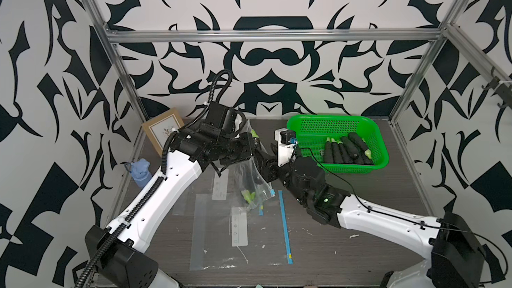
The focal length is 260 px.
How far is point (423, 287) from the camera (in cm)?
53.8
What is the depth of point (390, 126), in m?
1.23
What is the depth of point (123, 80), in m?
1.07
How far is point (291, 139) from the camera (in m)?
0.63
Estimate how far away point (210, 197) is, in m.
0.98
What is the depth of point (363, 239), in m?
0.88
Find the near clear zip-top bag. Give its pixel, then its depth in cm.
(228, 230), 89.7 cm
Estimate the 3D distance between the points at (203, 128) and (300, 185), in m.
0.25
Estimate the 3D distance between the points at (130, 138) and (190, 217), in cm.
47.7
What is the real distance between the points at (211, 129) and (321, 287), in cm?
59.0
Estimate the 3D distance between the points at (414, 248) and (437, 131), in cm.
68.3
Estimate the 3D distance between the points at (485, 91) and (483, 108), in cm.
5.4
